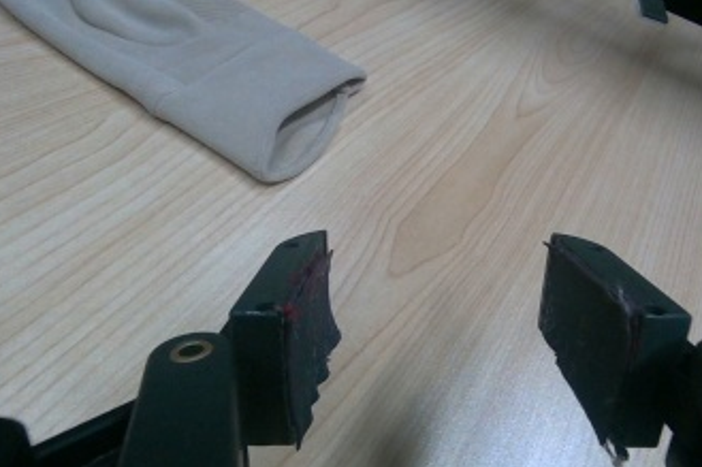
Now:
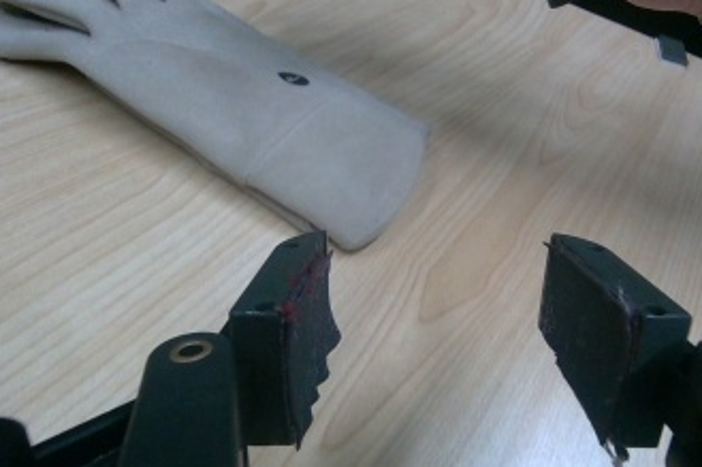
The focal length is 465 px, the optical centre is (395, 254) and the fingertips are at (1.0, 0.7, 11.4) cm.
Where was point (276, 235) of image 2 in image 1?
[231, 186]
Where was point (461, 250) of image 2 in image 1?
[434, 202]
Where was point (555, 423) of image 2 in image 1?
[535, 380]
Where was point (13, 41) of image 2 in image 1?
out of view
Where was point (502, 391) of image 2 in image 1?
[478, 348]
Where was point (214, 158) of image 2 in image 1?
[153, 108]
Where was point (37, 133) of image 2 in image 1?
out of view
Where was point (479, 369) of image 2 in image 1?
[453, 326]
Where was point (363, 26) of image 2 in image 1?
out of view
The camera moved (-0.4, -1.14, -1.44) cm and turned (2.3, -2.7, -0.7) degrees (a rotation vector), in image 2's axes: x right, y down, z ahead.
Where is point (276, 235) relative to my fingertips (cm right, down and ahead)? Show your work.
In image 1: (231, 186)
Lens distortion: small
Corrected for the turn = (231, 186) rotated by (-2.3, 2.7, 0.7) degrees = (257, 204)
Shift in y = 204 - 235 = -31 px
Pixels from centre = 204 - 254 = -50 px
Depth = (focal length * move down - pixels from centre * move ahead) / shift = (465 * (-1.14) - (-50) * (-1.44)) / (-31) = (-530.1 - 72) / (-31) = -602.1 / (-31) = 19.4 cm
Right of the camera = (x - centre x) * depth / focal length = (276 - 395) * 19.4 / 465 = -5.0 cm
Down from the camera = (y - centre y) * depth / focal length = (235 - 254) * 19.4 / 465 = -0.8 cm
From the fingertips = (right, down, depth) - fingertips = (-5.0, -0.8, 19.4) - (1.0, 0.7, 11.4) = (-6.0, -1.5, 8.0) cm
Is that point where the fingertips would close? no
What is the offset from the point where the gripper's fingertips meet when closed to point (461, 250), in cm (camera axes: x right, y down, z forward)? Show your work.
In image 1: (434, 202)
Lens distortion: small
Corrected for the turn = (434, 202) rotated by (-2.3, 2.7, 0.7) degrees = (457, 221)
Shift in y = 221 - 250 = -29 px
Pixels from centre = 221 - 254 = -33 px
Depth = (focal length * move down - pixels from centre * move ahead) / shift = (465 * (-1.14) - (-33) * (-1.44)) / (-29) = (-530.1 - 47.52) / (-29) = -577.62 / (-29) = 19.9 cm
Right of the camera = (x - centre x) * depth / focal length = (461 - 395) * 19.9 / 465 = 2.8 cm
Down from the camera = (y - centre y) * depth / focal length = (250 - 254) * 19.9 / 465 = -0.2 cm
From the fingertips = (right, down, depth) - fingertips = (2.8, -0.2, 19.9) - (1.0, 0.7, 11.4) = (1.8, -0.9, 8.5) cm
Is that point where the fingertips would close? no
